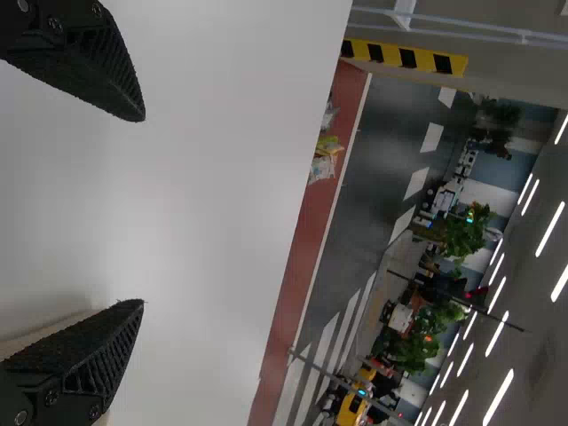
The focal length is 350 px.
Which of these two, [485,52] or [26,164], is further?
[485,52]

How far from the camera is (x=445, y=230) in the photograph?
347.92 inches

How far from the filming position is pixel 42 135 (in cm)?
23.3

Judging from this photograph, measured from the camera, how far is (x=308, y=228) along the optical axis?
3.053m

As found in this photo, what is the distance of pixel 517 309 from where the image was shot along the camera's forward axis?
270.15 inches

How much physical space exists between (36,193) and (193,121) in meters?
0.151

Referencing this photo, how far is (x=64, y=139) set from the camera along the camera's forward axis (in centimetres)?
24.7

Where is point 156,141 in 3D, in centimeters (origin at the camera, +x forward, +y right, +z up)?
(31.6, -11.5, 6.2)

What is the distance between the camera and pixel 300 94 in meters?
0.490

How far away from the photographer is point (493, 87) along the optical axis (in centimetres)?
198.6

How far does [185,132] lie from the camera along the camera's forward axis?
1.116 feet

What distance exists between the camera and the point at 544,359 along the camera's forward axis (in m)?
4.700

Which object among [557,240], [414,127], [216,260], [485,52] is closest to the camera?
[216,260]

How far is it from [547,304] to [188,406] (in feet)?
22.028

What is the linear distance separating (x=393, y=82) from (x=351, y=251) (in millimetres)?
2149

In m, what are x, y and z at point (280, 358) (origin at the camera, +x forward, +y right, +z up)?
(3.712, -0.036, -1.588)

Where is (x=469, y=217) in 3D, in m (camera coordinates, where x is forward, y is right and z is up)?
(9.187, 4.921, -0.220)

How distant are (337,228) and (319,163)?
1.791 m

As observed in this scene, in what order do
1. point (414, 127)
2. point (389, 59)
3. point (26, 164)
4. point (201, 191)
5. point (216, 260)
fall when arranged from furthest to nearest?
point (414, 127), point (389, 59), point (216, 260), point (201, 191), point (26, 164)

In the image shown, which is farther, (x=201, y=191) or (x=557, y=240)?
(x=557, y=240)

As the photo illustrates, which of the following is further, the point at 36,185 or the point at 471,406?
the point at 471,406

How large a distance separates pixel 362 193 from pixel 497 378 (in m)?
4.890
